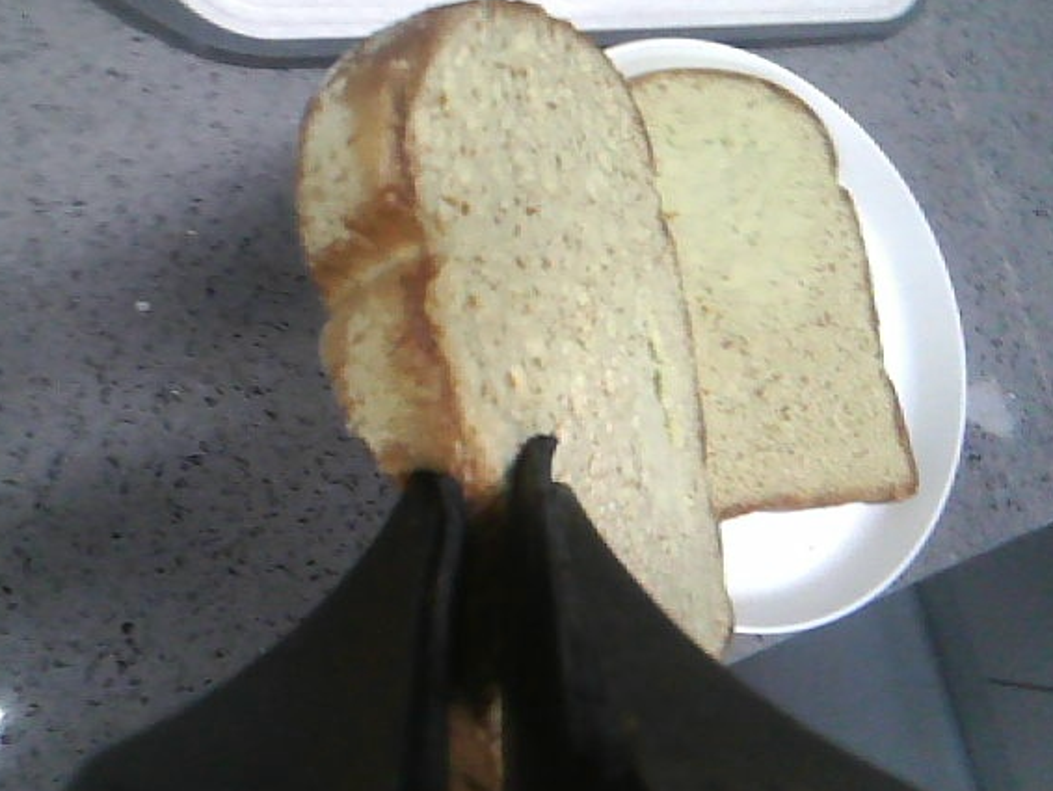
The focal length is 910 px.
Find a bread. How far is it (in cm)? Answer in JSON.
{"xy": [804, 425], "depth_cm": 28.2}
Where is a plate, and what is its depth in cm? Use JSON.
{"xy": [804, 566], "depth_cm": 28.5}
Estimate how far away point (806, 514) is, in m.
0.291
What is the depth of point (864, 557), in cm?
28.9
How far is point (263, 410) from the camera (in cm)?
23.9
